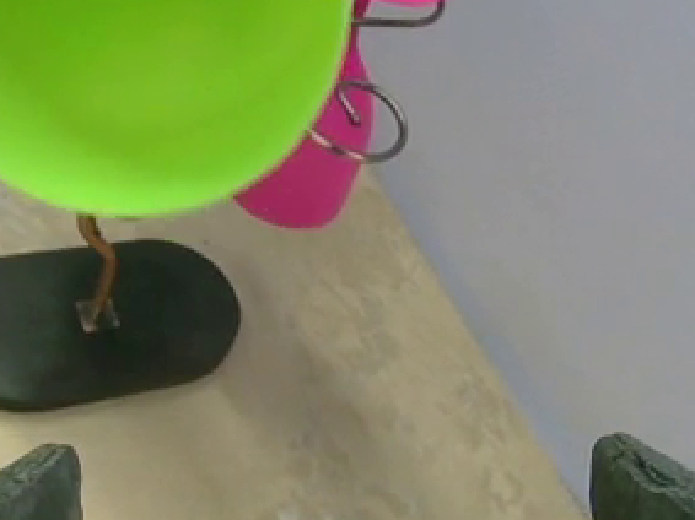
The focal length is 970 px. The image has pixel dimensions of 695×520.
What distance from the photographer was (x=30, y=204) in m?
0.75

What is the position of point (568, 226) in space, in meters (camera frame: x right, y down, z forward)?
(0.171, -0.025, 0.755)

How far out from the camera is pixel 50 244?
73.5 cm

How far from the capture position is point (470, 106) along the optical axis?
815 millimetres

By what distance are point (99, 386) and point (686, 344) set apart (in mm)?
415

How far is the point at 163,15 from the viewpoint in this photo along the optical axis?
201 millimetres

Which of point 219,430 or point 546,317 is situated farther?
point 546,317

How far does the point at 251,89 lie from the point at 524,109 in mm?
602

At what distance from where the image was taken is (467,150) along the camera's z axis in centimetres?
82.6

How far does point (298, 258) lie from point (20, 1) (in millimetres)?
632

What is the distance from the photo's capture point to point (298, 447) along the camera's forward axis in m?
0.71

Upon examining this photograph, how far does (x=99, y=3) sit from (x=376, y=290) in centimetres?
64.4

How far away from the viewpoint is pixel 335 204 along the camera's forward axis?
59.9 cm

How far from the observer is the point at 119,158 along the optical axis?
0.641 feet

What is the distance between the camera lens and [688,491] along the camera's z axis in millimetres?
112

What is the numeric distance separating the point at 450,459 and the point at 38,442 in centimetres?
31.4

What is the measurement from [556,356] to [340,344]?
17.7 centimetres

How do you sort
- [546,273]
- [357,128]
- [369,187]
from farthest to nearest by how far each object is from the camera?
[369,187] → [546,273] → [357,128]

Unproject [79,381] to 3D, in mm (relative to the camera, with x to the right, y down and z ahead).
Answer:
(-183, 83, 654)

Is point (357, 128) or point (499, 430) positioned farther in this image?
point (499, 430)

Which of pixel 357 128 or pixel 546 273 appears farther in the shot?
pixel 546 273

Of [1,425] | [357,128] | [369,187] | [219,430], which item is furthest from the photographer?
[369,187]

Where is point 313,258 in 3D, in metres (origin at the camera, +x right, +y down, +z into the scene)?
(-0.030, 0.000, 0.827)
